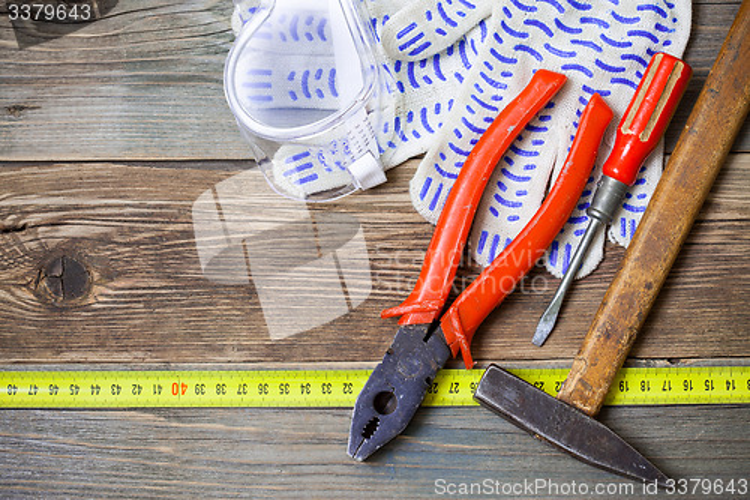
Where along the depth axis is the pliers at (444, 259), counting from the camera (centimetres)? Close to 42.9 centimetres.
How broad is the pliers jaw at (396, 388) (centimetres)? Somewhere near 2.6 centimetres.
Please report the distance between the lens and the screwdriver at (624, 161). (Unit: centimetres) Around 43.2 centimetres.
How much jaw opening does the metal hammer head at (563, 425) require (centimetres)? About 1.9 centimetres, judging by the image.
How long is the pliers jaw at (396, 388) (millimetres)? I'd guess 73 millimetres.
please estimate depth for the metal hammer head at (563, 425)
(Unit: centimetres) Somewhere near 42.3 centimetres.
